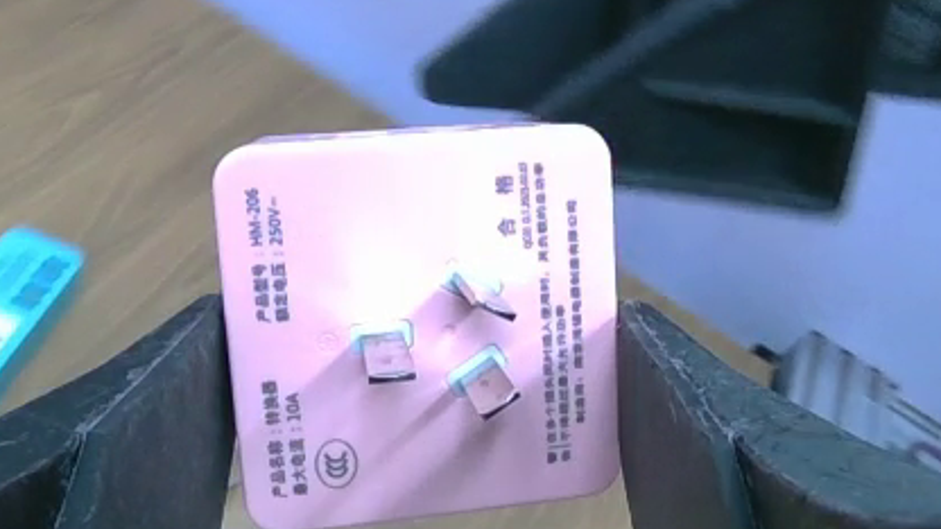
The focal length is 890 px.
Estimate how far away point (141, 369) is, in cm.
10.8
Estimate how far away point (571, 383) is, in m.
0.14
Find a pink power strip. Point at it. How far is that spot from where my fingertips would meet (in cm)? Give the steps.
Where the fingertips would meet: at (430, 314), depth: about 14.9 cm
Pink power strip: at (421, 274), depth: about 13.3 cm
Ahead = object depth - fingertip depth = 13.3 - 14.9 = -1.6 cm
Right of the fingertips: about -0.1 cm
Down from the fingertips: about -0.8 cm
Distance = sqrt(ahead^2 + right^2 + down^2) = sqrt((-1.6)^2 + (-0.1)^2 + (-0.8)^2) = 1.8 cm
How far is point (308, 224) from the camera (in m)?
0.13
